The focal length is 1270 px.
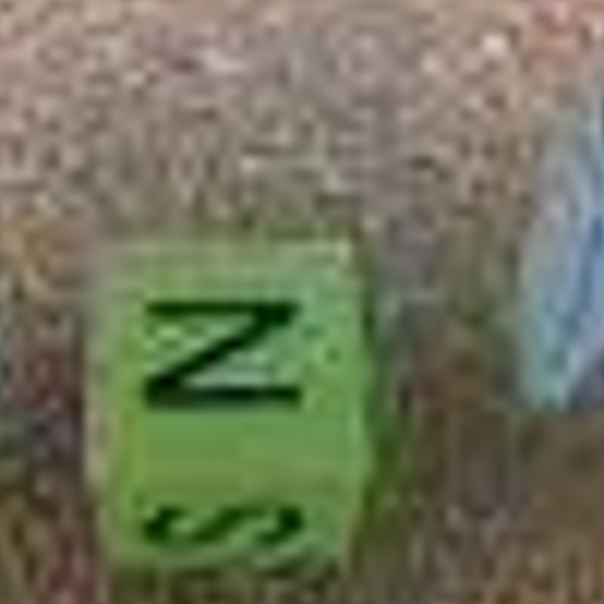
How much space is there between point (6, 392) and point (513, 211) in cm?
9.0

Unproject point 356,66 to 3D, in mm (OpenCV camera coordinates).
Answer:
(10, -43, 233)

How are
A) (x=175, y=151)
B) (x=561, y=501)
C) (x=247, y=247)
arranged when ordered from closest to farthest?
(x=247, y=247) < (x=561, y=501) < (x=175, y=151)

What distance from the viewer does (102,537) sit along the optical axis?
16.9 cm

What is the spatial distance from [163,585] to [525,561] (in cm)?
5.2

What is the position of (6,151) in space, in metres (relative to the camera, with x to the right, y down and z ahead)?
(-0.051, -0.026, 0.218)

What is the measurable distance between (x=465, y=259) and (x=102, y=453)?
0.08 m

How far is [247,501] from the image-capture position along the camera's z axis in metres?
0.16

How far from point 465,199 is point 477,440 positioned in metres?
0.05

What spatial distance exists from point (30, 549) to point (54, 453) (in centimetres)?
1.5

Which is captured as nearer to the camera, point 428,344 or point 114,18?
point 428,344

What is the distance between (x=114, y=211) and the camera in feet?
0.70

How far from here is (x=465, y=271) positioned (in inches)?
8.29

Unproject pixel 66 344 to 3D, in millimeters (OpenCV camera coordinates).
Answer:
(-37, 7, 199)

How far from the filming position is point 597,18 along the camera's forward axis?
24.2 centimetres

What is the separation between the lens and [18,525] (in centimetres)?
18.3

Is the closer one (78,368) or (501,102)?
(78,368)

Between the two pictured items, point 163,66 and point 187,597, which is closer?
point 187,597

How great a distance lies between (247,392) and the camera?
0.16 m

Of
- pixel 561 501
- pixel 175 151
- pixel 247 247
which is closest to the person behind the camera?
pixel 247 247

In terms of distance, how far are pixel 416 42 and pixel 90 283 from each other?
0.256ft

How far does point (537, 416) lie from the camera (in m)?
0.20

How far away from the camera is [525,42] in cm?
23.8
